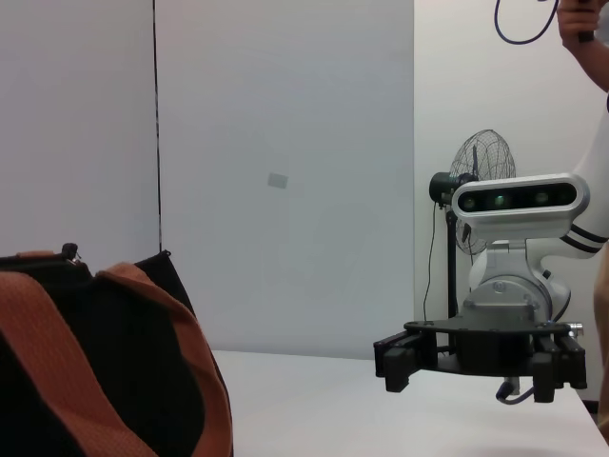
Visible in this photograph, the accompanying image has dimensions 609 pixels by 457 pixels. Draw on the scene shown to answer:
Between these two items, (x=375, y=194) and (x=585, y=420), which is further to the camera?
(x=375, y=194)

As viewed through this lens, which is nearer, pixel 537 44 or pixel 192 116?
pixel 192 116

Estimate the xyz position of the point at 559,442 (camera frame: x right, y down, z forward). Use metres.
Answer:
(0.248, 0.201, 0.556)

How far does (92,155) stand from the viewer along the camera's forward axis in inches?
30.76

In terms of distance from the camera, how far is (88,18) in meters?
0.772

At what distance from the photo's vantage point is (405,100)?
810 millimetres

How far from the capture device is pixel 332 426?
1.984 ft

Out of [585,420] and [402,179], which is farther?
[402,179]

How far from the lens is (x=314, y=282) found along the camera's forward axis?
868 millimetres

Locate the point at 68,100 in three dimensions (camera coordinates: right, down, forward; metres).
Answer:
(-0.290, -0.165, 0.740)

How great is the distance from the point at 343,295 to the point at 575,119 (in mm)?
1946

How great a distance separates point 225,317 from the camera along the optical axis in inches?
35.87

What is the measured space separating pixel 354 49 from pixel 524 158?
1860 millimetres

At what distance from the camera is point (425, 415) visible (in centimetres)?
62.8

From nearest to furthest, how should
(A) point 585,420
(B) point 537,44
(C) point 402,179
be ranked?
(A) point 585,420 → (C) point 402,179 → (B) point 537,44

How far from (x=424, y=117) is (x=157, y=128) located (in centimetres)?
185.2

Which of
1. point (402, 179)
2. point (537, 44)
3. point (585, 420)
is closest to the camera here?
point (585, 420)

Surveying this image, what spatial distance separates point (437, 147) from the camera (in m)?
2.559

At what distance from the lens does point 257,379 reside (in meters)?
0.765

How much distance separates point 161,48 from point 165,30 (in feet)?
0.086

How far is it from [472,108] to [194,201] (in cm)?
189.6

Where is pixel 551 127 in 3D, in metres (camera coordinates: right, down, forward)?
(1.047, -0.430, 2.420)

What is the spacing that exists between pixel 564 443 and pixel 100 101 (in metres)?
0.687
